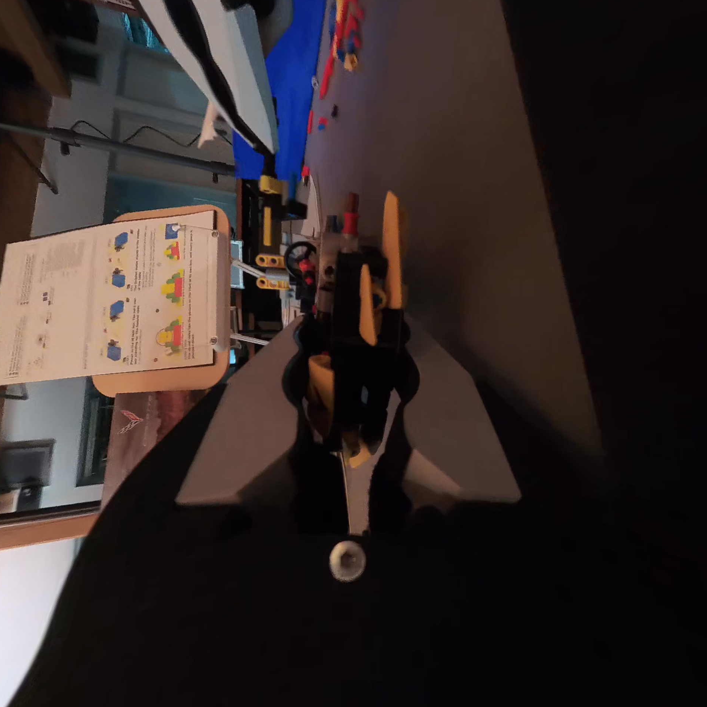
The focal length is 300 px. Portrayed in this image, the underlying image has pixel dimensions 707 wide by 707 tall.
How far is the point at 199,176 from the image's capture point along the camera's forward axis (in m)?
4.246

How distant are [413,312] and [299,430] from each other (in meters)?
0.101

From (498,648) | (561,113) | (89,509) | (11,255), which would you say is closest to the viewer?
(498,648)

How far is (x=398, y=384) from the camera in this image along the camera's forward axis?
113 mm

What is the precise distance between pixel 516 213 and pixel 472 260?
0.022 m

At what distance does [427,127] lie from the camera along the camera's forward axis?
0.473 feet

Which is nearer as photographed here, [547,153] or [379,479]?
[547,153]

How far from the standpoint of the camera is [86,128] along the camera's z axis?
12.545 ft

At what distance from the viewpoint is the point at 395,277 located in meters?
0.095

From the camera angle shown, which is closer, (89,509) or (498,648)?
(498,648)

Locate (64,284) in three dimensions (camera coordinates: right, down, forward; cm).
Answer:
(-52.8, -12.8, 54.7)

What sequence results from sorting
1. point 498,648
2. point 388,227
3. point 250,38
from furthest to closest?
point 250,38
point 388,227
point 498,648

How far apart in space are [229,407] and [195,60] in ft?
0.630

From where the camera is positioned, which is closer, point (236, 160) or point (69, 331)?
point (236, 160)

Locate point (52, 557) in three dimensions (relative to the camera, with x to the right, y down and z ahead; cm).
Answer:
(-287.2, 194.6, 286.1)

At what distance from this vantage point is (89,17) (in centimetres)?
376.9

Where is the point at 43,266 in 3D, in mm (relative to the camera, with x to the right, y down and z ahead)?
(-583, -165, 563)

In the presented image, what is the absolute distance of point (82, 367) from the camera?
0.511 m

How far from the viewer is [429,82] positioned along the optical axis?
0.466ft

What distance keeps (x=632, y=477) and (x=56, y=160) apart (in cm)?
559.1

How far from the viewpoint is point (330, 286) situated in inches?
4.57

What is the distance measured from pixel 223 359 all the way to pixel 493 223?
47.4 cm

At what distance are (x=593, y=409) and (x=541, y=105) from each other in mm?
75
